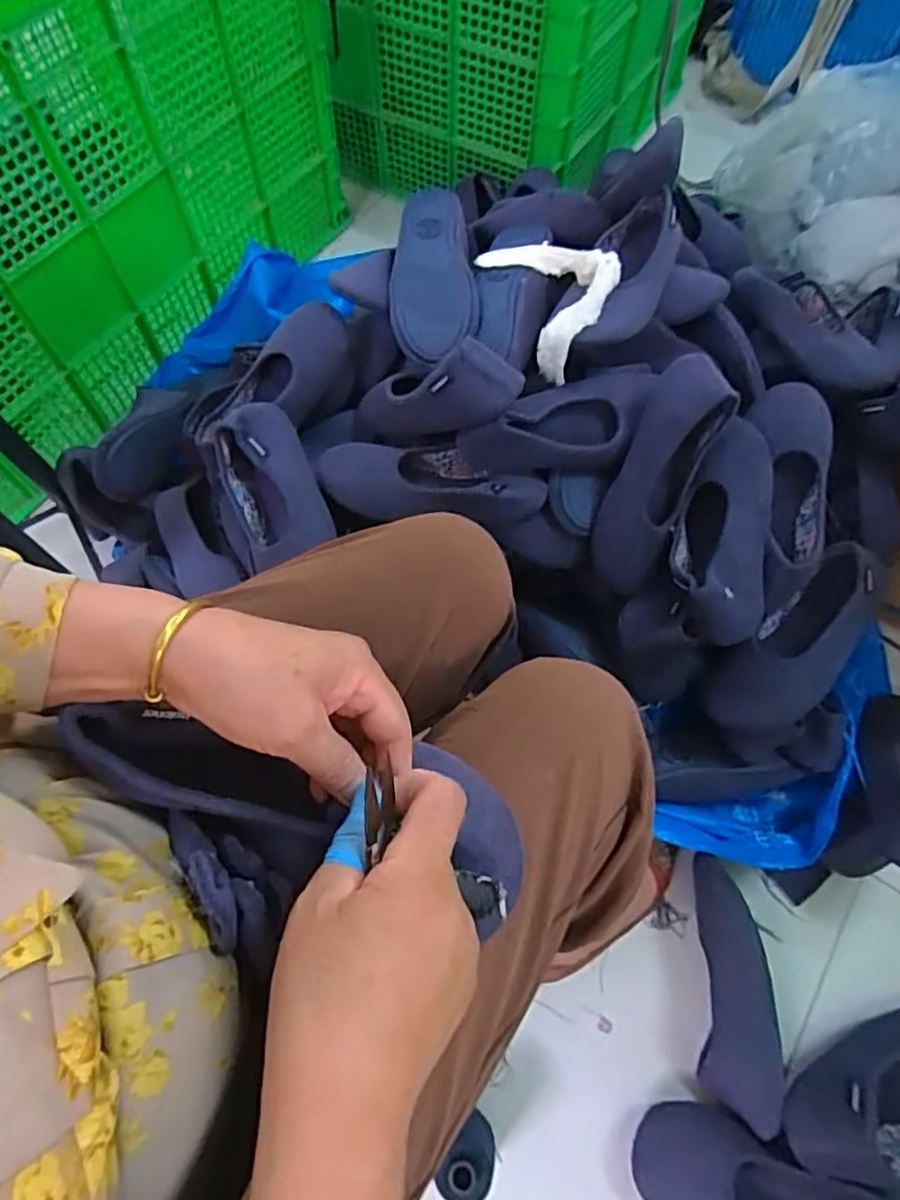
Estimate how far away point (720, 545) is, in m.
0.65
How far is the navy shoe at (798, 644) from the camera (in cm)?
69.6
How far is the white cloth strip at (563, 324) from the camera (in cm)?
73.6
